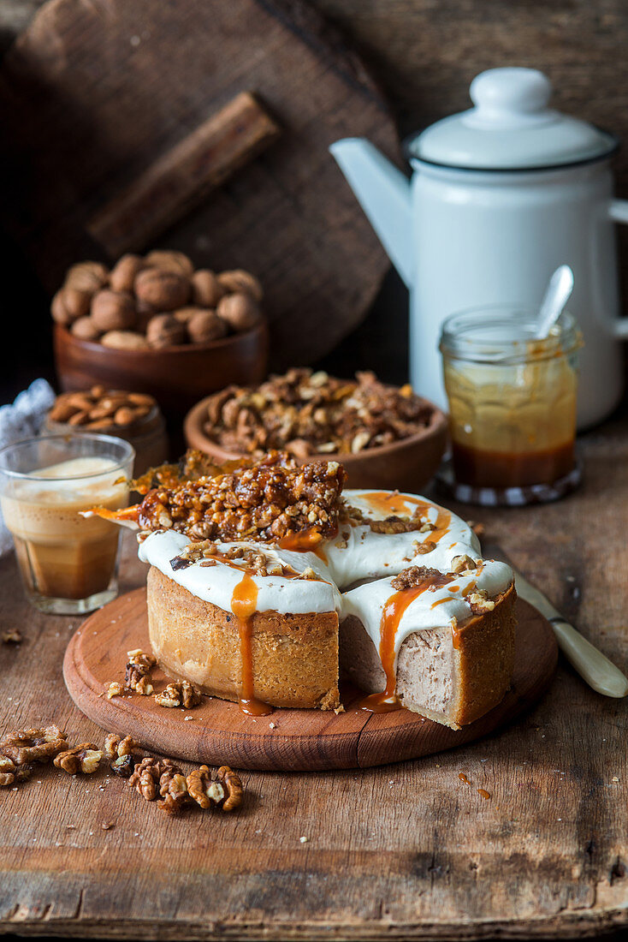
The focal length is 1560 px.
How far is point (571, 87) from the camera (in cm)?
103.5
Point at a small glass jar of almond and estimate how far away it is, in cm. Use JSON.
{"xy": [113, 420], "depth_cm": 89.9}
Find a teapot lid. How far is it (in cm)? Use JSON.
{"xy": [510, 128], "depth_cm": 93.0}
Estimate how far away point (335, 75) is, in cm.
101.1
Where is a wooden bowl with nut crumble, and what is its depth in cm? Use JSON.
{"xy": [327, 426], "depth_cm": 89.5}
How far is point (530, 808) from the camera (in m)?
0.672
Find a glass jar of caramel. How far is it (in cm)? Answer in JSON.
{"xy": [510, 402], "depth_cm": 89.8}
